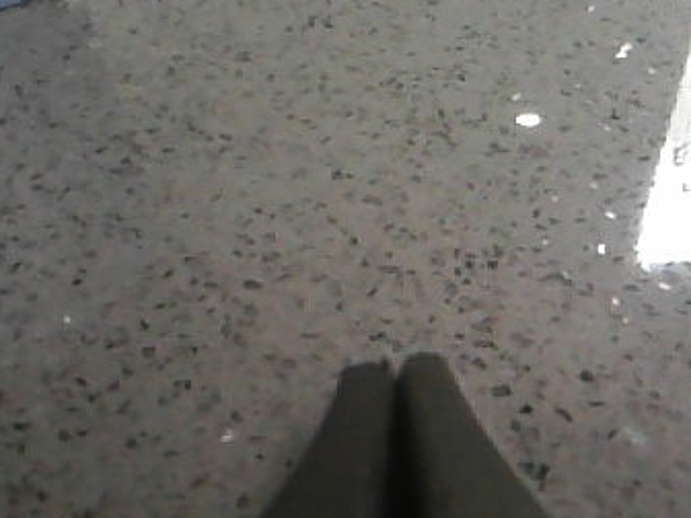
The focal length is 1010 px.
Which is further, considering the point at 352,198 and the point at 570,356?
the point at 352,198

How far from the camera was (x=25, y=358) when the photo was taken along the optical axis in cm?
17.7

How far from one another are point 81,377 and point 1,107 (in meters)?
0.079

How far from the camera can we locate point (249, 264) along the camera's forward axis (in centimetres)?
19.5

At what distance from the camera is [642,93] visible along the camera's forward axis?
240 millimetres

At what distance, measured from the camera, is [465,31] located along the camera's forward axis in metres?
0.255

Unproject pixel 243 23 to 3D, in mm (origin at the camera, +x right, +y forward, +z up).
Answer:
(-26, 252, 59)

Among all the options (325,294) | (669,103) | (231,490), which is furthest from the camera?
(669,103)

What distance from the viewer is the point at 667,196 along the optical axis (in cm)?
21.6

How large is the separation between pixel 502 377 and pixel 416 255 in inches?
1.26

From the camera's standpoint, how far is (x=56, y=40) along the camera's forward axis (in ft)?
0.802

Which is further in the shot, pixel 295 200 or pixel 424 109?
pixel 424 109

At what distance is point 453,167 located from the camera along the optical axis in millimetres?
216

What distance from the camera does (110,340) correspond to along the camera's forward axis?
18.1 centimetres

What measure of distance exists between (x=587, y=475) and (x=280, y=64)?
0.124m

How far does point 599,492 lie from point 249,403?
5.8 cm

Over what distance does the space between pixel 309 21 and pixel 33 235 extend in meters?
0.094

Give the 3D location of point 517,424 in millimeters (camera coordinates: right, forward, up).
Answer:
(28, 169, -27)

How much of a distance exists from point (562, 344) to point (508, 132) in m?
0.062

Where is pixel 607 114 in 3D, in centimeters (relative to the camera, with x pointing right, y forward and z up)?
(6.2, 23.3, 3.4)

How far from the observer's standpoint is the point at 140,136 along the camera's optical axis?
0.220 m

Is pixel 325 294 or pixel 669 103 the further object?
pixel 669 103

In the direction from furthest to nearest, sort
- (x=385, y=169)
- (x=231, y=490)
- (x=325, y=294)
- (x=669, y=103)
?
(x=669, y=103) > (x=385, y=169) > (x=325, y=294) > (x=231, y=490)
